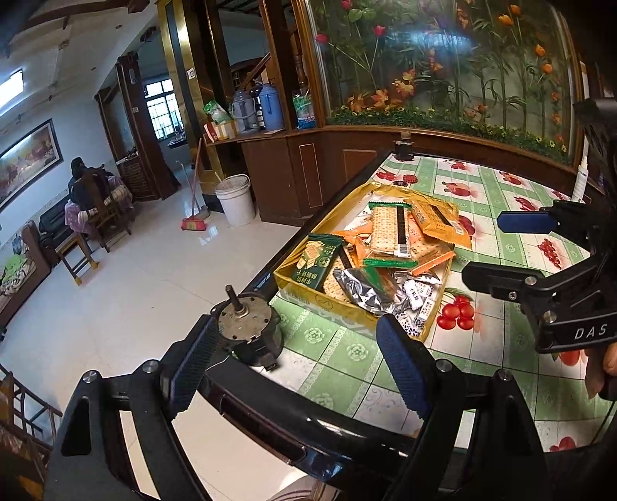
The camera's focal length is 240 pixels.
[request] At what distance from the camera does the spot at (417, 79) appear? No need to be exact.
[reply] 96 centimeters
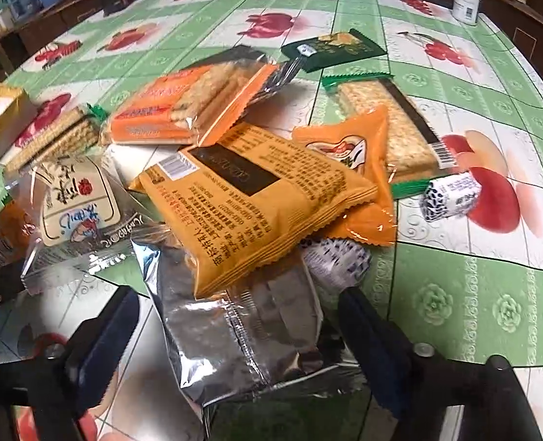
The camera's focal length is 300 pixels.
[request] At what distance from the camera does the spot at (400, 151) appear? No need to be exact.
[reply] 15 centimeters
